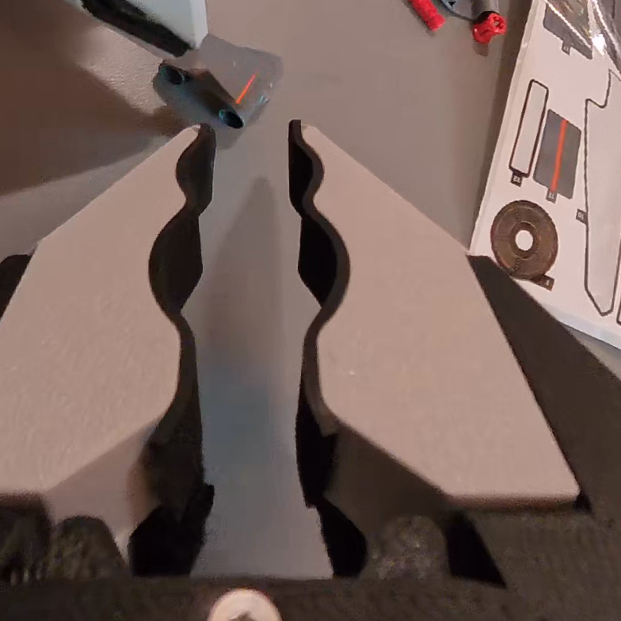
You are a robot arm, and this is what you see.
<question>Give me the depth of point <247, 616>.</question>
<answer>5.7 cm.</answer>
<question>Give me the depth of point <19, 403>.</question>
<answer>7.2 cm.</answer>
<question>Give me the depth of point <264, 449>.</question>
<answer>15.3 cm.</answer>
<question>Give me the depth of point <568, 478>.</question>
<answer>7.2 cm.</answer>
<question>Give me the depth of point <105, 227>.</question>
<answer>9.5 cm.</answer>
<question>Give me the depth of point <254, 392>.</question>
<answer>15.3 cm.</answer>
